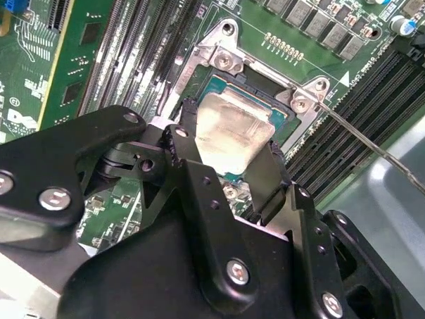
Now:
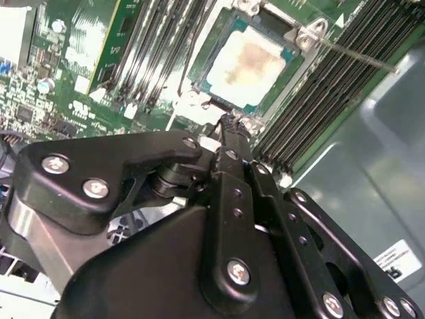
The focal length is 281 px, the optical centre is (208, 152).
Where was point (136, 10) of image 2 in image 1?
[85, 72]
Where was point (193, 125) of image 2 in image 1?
hidden
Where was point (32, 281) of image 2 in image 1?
out of view
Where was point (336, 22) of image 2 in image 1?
[340, 81]
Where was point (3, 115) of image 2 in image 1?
out of view
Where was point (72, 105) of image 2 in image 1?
hidden
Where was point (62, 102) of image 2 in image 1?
hidden
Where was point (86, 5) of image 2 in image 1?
[25, 63]
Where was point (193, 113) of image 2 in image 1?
hidden
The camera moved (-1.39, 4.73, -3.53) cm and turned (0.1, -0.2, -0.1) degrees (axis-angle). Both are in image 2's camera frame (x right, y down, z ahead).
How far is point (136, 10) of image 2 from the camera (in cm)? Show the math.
Same point in image 1: (85, 72)
Lens distortion: small
Corrected for the turn = (85, 72) rotated by (-0.1, 0.2, 0.1) degrees = (86, 72)
Shift in y = 72 − 10 = 62 px
Pixels from centre = 72 − 152 = -80 px
Depth = (focal length × move down − pixels from centre × move ahead) ÷ shift = (281 × 4.73 − (-80) × (-3.53)) ÷ 62 = (1329.13 − 282.4) ÷ 62 = 1046.73 ÷ 62 = 16.9 cm
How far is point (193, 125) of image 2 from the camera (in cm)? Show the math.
Same point in image 1: hidden, so can't triangulate
Estimated depth ≈ 22.2 cm
